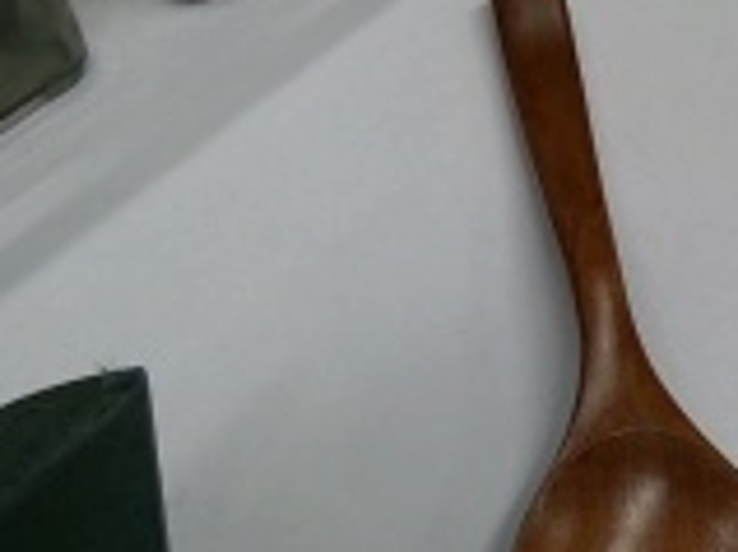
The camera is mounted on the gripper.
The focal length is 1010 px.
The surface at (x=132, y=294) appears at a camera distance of 0.18 meters.
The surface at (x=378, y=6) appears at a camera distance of 0.23 meters.
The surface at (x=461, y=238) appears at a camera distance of 0.18 meters.
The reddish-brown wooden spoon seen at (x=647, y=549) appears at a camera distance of 0.13 meters.
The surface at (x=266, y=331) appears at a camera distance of 0.17 meters.
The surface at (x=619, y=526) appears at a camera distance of 0.13 meters.
